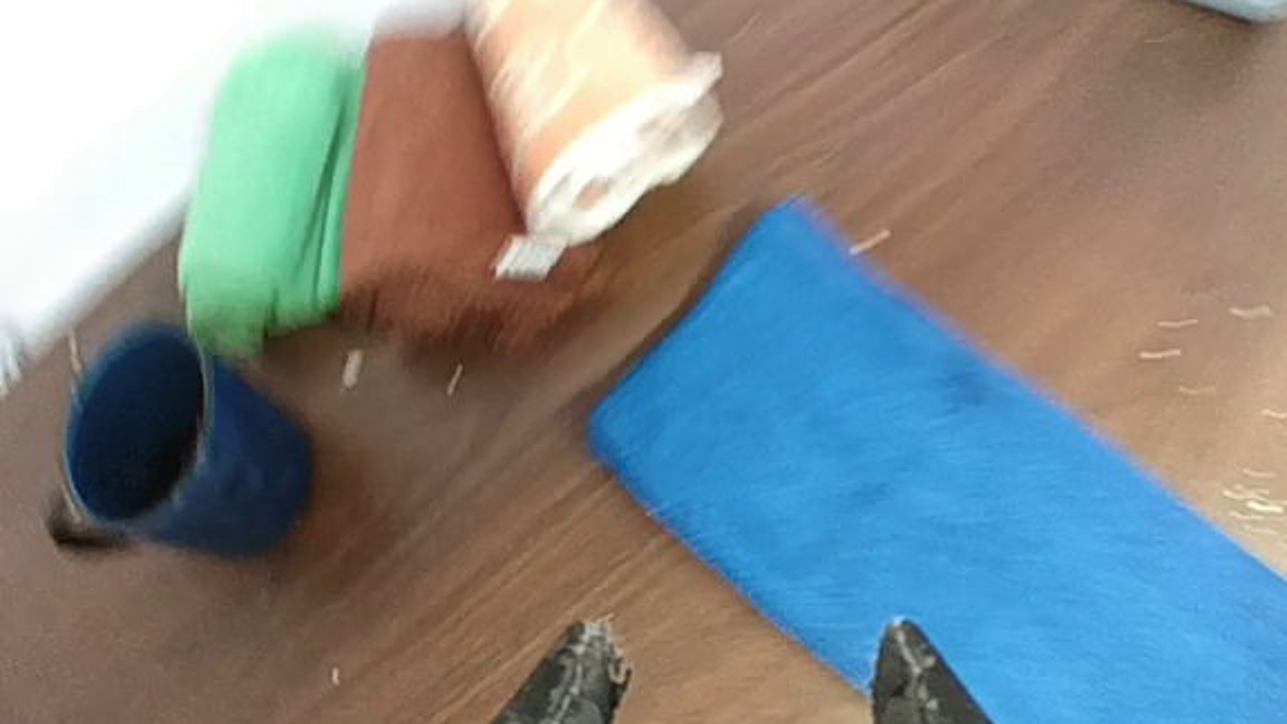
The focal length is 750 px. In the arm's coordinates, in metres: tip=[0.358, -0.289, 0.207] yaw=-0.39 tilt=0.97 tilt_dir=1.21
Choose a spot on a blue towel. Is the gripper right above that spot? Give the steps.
Blue towel: at (865, 472)
Where the gripper would land: (760, 673)
Offset right in the picture ≈ 0.044 m
Offset up in the picture ≈ 0.081 m
Picture right, in the arm's axes = (cos(yaw), sin(yaw)) = (cos(-0.39), sin(-0.39)) = (0.925, -0.380)
Picture up, in the arm's axes = (-sin(yaw), cos(yaw)) = (0.380, 0.925)
Move = offset right × picture right + offset up × picture up = 0.044 × (0.925, -0.380) + 0.081 × (0.380, 0.925) = (0.071, 0.058) m
New position = tip + move = (0.358, -0.289) + (0.071, 0.058) = (0.429, -0.231) m
Distance to move = √(0.071² + 0.058²) = 0.092 m
Lined up (within 0.02 m)? 0.092 ≥ 0.02, so no
